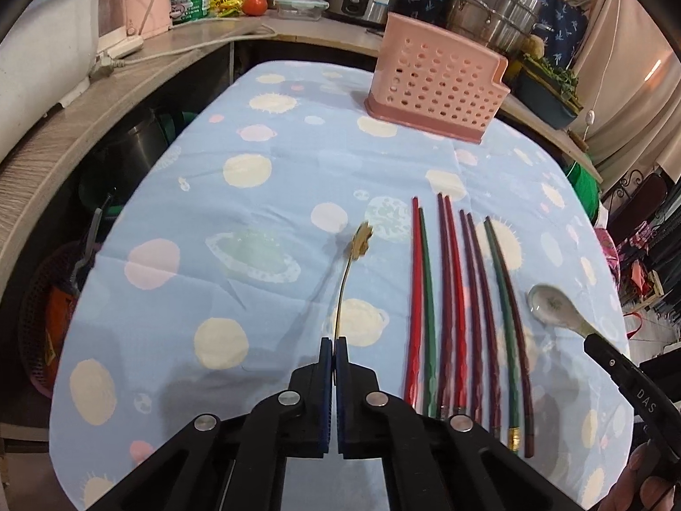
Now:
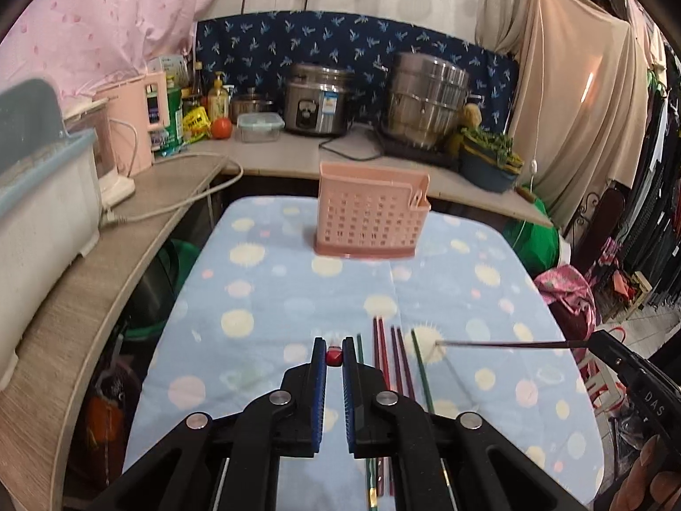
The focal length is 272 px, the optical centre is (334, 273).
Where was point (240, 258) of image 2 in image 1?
[263, 105]
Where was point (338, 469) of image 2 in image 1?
hidden
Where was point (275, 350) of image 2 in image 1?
[299, 207]
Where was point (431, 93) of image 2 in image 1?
[499, 7]
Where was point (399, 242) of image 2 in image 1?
[470, 122]
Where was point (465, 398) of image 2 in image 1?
[542, 329]
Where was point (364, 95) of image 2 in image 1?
[418, 1]
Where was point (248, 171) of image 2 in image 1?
[282, 36]
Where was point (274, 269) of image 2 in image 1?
[307, 119]
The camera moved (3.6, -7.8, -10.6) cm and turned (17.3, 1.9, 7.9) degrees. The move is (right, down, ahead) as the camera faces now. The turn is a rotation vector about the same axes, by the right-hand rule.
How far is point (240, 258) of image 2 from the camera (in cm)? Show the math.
Match in image 1: (263, 105)
Lens distortion: too large to triangulate
Depth ≈ 44.1 cm
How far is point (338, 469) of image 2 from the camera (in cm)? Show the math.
Match in image 1: hidden, so can't triangulate
Depth ≈ 22.9 cm
